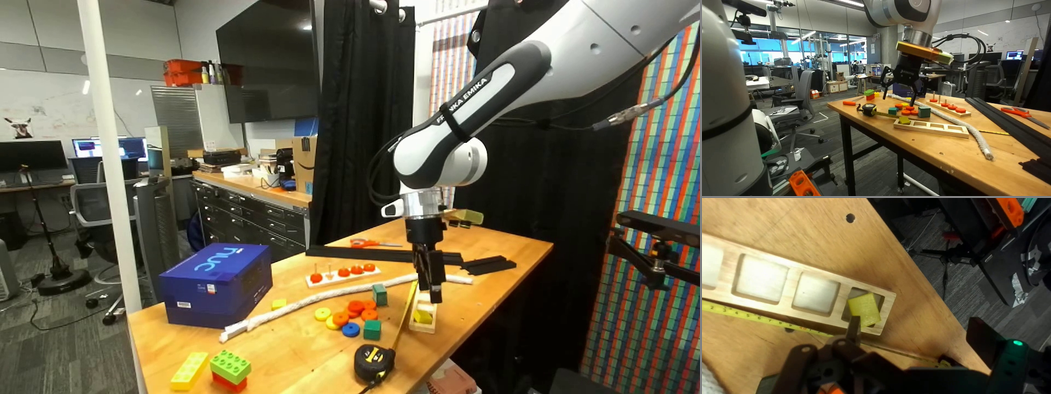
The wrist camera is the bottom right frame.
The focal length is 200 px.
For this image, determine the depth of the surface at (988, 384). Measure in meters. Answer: It's about 0.076 meters away.
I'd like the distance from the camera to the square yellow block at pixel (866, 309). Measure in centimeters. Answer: Approximately 20.6 centimeters.
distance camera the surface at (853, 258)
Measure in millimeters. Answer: Looks like 211 millimeters.
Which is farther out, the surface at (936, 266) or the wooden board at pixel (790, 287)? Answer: I think the surface at (936, 266).
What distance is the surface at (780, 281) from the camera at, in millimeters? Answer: Its depth is about 190 millimeters.
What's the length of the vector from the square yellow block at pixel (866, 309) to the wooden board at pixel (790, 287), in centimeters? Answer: Straight line: 7.6 centimeters.
